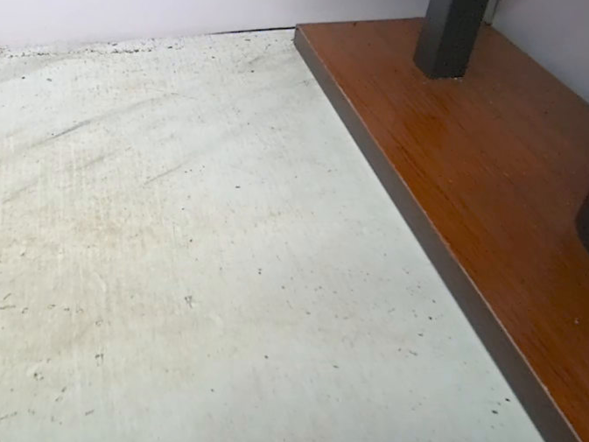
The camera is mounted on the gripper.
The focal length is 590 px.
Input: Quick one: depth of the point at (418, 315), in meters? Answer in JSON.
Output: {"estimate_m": 0.29}
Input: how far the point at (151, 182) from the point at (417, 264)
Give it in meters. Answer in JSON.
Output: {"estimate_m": 0.14}
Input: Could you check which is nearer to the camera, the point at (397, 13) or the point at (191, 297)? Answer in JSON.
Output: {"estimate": "point at (191, 297)"}
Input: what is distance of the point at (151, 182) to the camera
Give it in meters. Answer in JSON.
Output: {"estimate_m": 0.32}
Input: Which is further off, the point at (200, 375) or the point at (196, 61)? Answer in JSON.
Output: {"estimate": "point at (196, 61)"}
